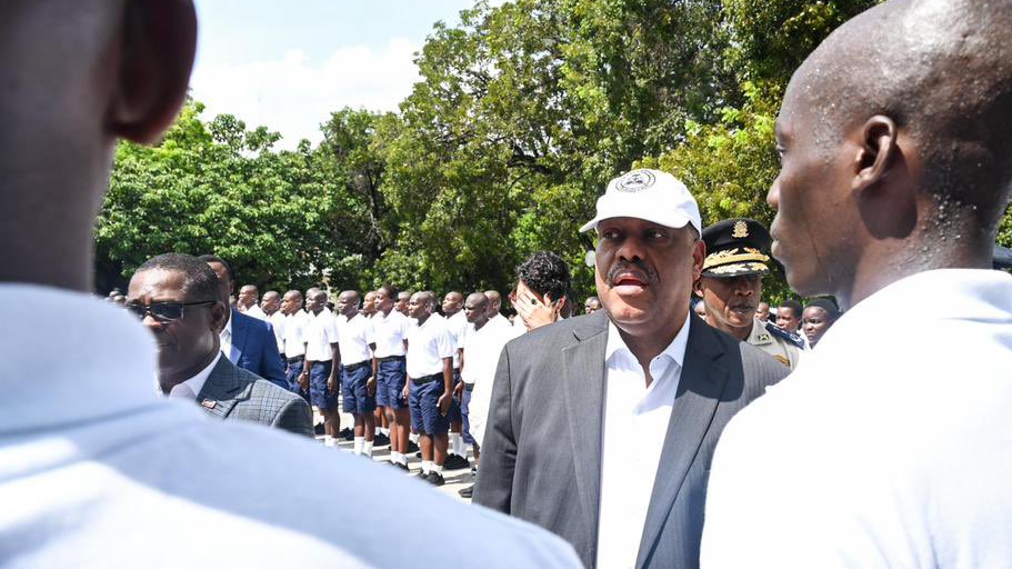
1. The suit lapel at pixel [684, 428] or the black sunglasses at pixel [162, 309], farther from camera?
black sunglasses
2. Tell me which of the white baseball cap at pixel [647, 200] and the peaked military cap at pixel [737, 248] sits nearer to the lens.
white baseball cap
